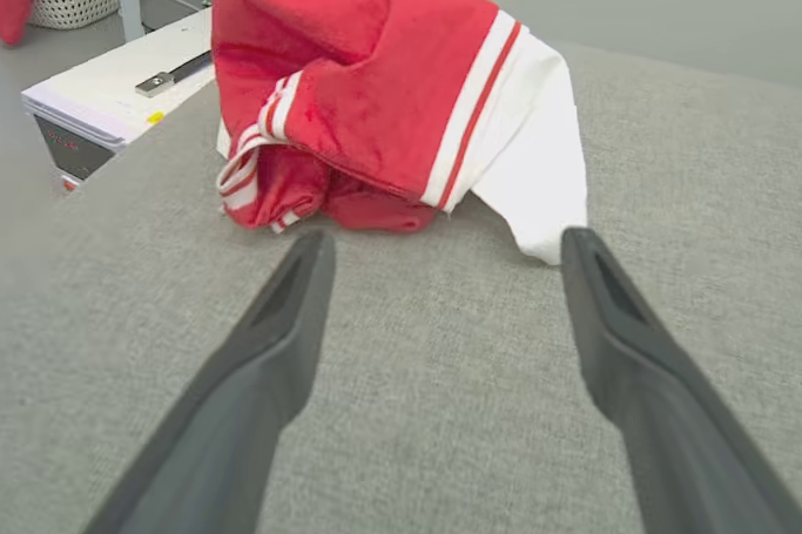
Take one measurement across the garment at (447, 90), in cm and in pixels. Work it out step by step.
Real size ≈ 17.4 cm
Edges: (215, 64), (573, 105)
Size in the image = √((573 − 215)² + (105 − 64)²) = 360 px
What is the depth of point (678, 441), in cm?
6.7
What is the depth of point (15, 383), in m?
0.206
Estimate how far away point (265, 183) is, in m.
0.244
